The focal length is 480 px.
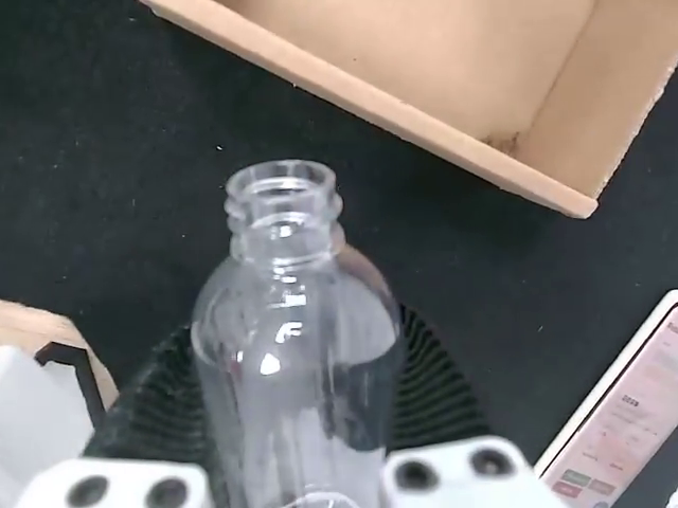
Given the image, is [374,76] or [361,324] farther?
[374,76]

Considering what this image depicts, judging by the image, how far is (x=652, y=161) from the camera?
9.38 inches

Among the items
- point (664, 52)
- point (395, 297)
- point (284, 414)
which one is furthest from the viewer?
point (395, 297)

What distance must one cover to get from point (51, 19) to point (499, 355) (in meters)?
0.240

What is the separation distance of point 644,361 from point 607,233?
88 mm

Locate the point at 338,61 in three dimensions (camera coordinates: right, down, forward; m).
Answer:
(0.002, -0.071, 0.183)

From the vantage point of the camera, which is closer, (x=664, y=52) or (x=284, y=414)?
(x=284, y=414)

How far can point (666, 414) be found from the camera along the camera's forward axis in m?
0.296

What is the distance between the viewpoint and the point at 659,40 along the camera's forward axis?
0.535ft

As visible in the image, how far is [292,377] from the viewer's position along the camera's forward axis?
0.312ft

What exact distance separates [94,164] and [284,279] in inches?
4.46

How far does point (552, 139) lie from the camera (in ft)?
0.648

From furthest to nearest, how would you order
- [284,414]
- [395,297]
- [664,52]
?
[395,297] → [664,52] → [284,414]

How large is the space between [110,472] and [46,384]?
0.470 ft

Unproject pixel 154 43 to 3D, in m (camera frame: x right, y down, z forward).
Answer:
(-0.062, -0.070, 0.166)

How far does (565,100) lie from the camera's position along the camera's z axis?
7.82 inches

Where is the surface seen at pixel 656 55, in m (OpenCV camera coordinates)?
(0.109, -0.065, 0.162)

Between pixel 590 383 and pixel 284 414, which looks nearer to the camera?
pixel 284 414

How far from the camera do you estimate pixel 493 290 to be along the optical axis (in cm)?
23.7

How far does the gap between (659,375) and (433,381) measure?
0.254m

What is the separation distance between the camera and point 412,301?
0.227 metres

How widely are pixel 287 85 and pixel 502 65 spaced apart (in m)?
0.091

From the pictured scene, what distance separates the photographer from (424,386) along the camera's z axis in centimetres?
9.9
